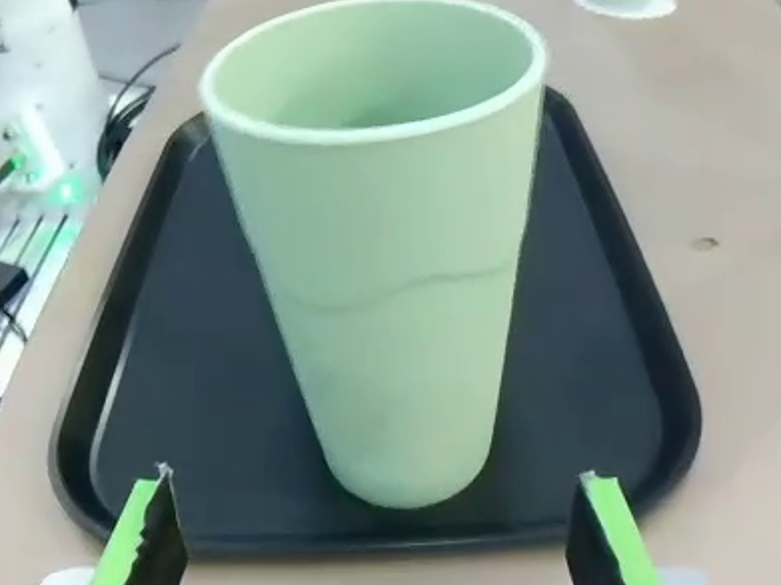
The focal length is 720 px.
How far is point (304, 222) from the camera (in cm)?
16.3
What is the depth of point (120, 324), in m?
0.345
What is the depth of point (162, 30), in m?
3.170
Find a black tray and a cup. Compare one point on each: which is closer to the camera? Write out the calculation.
Black tray: pixel (184, 380), depth ~ 31.8 cm
Cup: pixel (420, 178), depth ~ 15.1 cm
Depths: 15.1 < 31.8
Closer: cup
